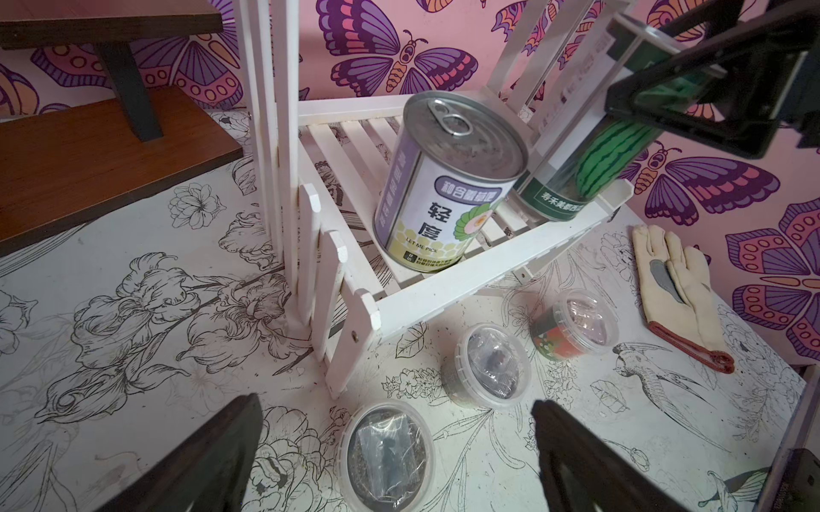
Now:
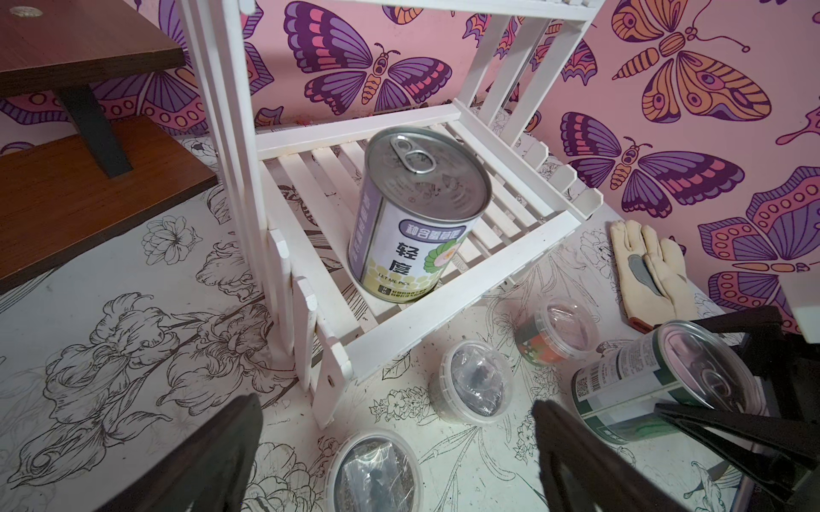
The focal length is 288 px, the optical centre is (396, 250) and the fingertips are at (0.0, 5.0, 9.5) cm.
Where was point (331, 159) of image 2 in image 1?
[359, 132]
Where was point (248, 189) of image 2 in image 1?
[283, 145]
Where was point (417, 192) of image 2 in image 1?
[455, 151]
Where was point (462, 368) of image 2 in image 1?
[478, 350]
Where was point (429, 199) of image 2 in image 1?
[466, 159]
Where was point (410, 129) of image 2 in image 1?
[447, 96]
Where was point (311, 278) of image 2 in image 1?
[343, 232]
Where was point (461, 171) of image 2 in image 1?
[496, 138]
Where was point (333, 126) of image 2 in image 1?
[363, 100]
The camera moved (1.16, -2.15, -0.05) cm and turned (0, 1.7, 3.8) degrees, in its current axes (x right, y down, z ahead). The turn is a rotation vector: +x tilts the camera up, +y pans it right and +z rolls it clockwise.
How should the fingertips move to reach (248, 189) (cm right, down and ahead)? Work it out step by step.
Same point in image 1: (283, 145)
Lens distortion: small
Without the rotation = (283, 145) rotated by (0, -1.7, -3.8) degrees = (266, 152)
Disparity in y = 152 − 189 = -37 px
Pixels from centre = 152 − 250 = -98 px
Depth = (focal length × move down − pixels from centre × move ahead) / disparity = (288 × (-2.15) − (-98) × (-0.05)) / (-37) = (-619.2 − 4.9) / (-37) = -624.1 / (-37) = 16.9 cm
Right of the camera ≈ -8.7 cm
Down from the camera ≈ -3.4 cm
From the fingertips = (right, down, depth) − fingertips = (-8.7, -3.4, 16.9) − (0.0, 5.0, 9.5) = (-8.7, -8.4, 7.4) cm
Is that point where the fingertips would close? no
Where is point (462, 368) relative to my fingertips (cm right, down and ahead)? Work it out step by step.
Same point in image 1: (478, 350)
Lens distortion: small
Without the rotation = (478, 350) rotated by (0, -1.7, -3.8) degrees = (475, 344)
Disparity in y = 344 − 368 = -24 px
Pixels from centre = 344 − 250 = 94 px
Depth = (focal length × move down − pixels from centre × move ahead) / disparity = (288 × (-2.15) − 94 × (-0.05)) / (-24) = (-619.2 − (-4.7)) / (-24) = -614.5 / (-24) = 25.6 cm
Right of the camera ≈ 5.8 cm
Down from the camera ≈ 9.9 cm
From the fingertips = (right, down, depth) − fingertips = (5.8, 9.9, 25.6) − (0.0, 5.0, 9.5) = (5.8, 4.9, 16.1) cm
Is that point where the fingertips would close? no
